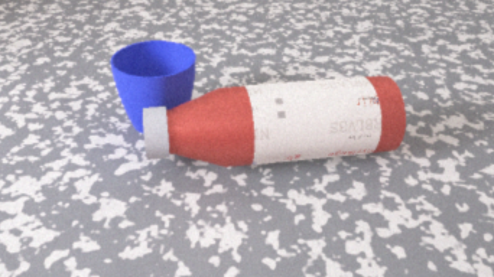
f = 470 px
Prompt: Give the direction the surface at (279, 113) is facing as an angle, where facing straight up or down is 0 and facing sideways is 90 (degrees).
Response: 42°

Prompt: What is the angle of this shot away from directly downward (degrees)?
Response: 54°

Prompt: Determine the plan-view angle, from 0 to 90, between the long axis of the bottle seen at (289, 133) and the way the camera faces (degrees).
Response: 77°

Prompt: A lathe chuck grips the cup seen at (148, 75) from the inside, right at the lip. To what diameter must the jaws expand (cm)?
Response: 5 cm

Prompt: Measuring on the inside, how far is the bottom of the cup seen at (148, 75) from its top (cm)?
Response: 4 cm

